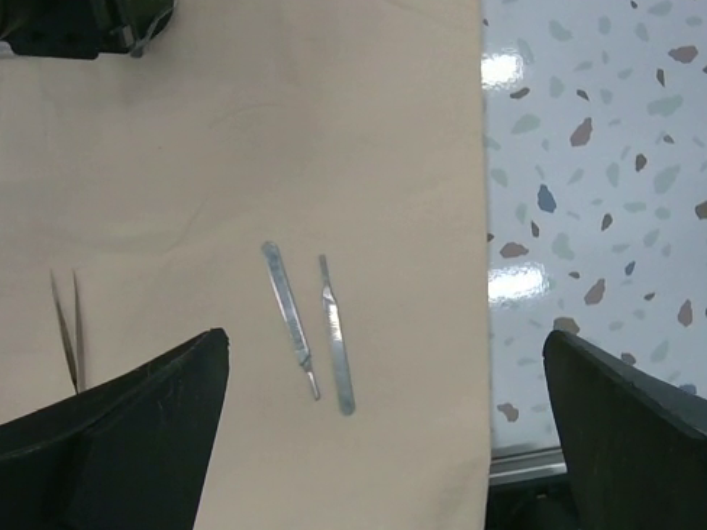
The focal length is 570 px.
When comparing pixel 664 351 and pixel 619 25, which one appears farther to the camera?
pixel 664 351

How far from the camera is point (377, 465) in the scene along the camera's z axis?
44.5 cm

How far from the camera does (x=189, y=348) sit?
0.426ft

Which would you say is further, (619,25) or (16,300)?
(16,300)

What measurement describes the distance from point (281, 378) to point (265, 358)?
2.0 cm

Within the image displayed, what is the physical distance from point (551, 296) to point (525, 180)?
9.0cm

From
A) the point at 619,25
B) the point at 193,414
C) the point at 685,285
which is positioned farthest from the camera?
the point at 685,285

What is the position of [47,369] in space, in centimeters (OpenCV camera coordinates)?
(-22.8, 7.9, 43.7)

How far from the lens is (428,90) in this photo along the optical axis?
395 mm

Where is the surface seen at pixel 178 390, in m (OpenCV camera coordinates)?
(-0.035, 0.025, 0.116)

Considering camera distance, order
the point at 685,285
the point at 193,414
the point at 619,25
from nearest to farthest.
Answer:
1. the point at 193,414
2. the point at 619,25
3. the point at 685,285

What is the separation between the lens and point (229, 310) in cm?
42.6

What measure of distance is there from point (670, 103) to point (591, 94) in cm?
5.8

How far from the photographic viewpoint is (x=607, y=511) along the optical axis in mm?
103

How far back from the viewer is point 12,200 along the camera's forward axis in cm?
41.6

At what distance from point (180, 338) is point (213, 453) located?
9.6cm

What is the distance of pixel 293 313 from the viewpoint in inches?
16.75

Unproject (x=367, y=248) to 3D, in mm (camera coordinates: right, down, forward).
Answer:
(10, -12, 416)

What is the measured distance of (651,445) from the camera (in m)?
0.086

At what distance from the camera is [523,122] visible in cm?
40.0

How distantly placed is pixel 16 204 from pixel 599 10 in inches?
16.92

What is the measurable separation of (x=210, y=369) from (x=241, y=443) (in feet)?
1.091

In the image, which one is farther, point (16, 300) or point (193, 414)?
point (16, 300)
